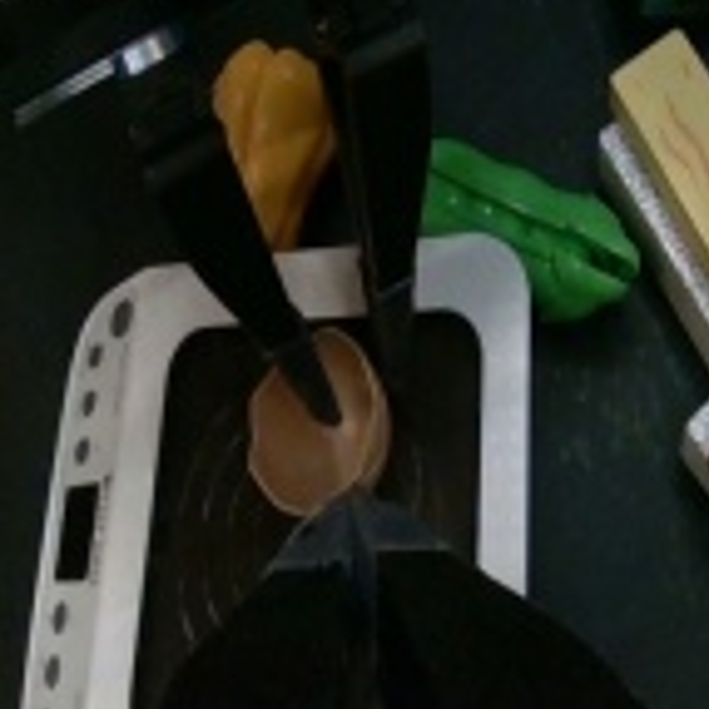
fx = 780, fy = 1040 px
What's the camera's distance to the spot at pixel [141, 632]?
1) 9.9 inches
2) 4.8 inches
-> 1
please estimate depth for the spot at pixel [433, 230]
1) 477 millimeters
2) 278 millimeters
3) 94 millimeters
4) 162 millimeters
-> 2
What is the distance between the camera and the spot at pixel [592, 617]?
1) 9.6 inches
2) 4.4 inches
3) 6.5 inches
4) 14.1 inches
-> 1
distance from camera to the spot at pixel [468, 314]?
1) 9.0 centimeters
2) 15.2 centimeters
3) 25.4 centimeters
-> 3
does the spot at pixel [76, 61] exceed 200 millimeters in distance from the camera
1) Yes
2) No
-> 2
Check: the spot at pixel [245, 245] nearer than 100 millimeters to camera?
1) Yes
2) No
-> 2
